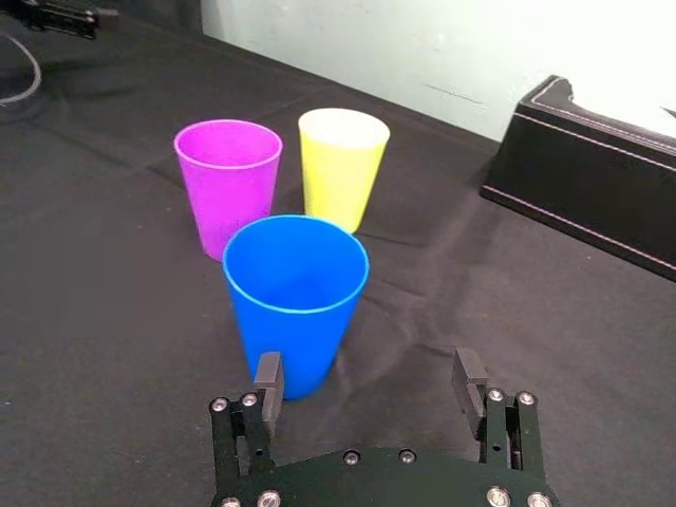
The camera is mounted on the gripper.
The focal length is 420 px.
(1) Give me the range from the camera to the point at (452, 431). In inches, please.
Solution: 8.6 inches
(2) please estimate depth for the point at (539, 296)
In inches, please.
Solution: 12.2 inches
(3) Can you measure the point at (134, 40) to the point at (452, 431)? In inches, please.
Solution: 27.0 inches
